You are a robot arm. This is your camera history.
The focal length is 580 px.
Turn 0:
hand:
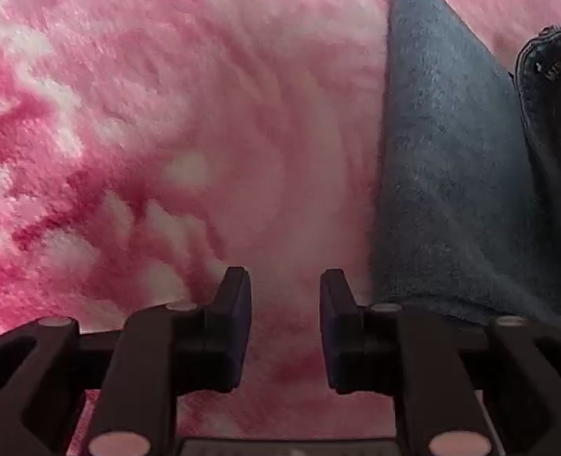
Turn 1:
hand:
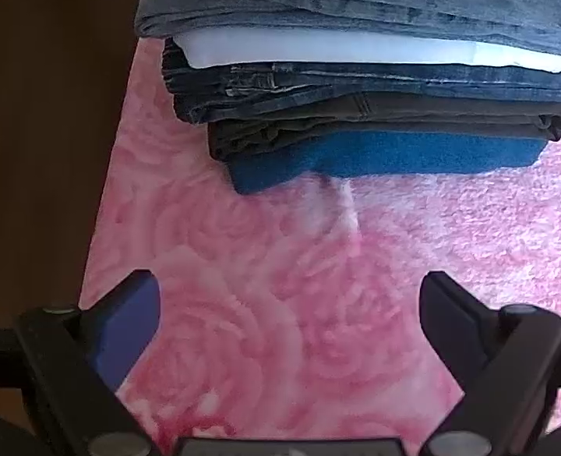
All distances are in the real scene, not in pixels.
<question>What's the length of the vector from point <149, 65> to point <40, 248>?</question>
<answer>0.644 m</answer>
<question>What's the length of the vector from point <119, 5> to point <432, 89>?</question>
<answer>1.185 m</answer>
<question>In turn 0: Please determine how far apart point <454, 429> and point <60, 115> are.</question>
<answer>0.140 m</answer>
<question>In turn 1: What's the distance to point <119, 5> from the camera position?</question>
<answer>1.337 m</answer>
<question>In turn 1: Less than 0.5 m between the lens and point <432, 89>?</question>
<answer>yes</answer>
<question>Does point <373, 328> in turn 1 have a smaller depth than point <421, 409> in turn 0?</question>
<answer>no</answer>
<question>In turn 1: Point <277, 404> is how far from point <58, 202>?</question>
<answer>0.852 m</answer>
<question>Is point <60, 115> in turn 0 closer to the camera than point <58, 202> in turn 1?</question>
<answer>yes</answer>
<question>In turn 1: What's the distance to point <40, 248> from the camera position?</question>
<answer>1.045 m</answer>
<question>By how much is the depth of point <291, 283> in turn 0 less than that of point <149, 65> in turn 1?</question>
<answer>0.345 m</answer>
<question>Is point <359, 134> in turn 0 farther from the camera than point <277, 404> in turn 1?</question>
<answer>no</answer>
